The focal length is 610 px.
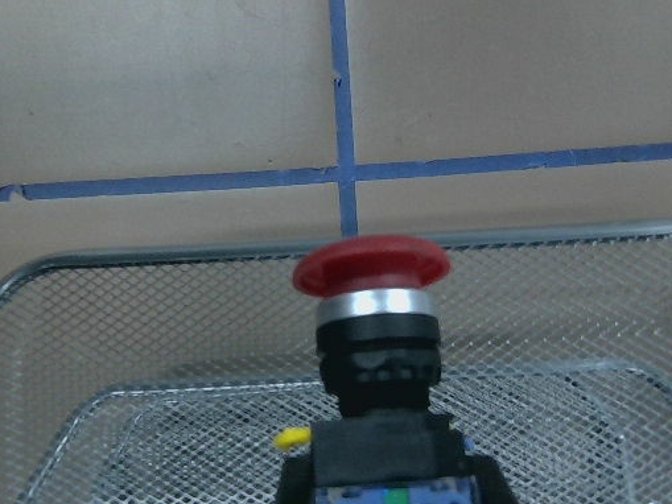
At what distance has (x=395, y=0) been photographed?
1.255ft

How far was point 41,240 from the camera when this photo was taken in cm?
37.2

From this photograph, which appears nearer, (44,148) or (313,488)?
(313,488)

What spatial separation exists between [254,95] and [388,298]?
0.866 feet

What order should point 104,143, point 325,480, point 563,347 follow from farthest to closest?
point 104,143
point 563,347
point 325,480

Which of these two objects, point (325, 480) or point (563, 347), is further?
point (563, 347)

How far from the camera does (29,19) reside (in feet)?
1.273

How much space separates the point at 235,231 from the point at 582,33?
24.3 cm

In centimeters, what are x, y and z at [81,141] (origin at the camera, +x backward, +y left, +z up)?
(-37.8, 15.5, 6.7)

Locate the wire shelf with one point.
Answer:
(118,267)

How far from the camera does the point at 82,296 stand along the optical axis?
367 millimetres

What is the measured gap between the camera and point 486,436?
338 millimetres

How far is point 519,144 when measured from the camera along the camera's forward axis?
1.212ft

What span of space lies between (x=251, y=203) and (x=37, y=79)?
0.154m

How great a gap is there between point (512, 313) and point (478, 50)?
0.527ft

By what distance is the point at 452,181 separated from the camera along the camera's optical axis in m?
0.368

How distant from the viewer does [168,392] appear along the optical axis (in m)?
0.347

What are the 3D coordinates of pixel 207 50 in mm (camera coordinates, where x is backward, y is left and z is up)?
(-382, 79, 123)
